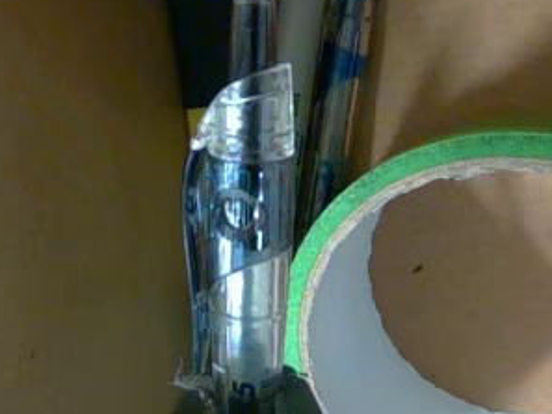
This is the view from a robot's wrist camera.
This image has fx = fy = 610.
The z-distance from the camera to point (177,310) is one hundred sixty-four millimetres.
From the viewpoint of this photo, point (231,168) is seventy-six millimetres away.
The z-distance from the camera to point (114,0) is one hundred forty-one millimetres.
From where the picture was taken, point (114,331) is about one hundred thirty-nine millimetres away.
